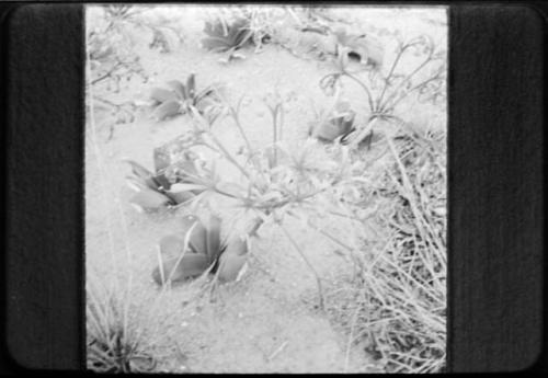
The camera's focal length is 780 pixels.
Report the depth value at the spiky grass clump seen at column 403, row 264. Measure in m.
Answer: ~2.29 metres
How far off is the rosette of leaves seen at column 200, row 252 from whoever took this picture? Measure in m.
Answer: ~2.26 metres
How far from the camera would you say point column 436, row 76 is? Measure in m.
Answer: ~2.29 metres
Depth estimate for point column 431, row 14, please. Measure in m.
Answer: ~2.30 metres
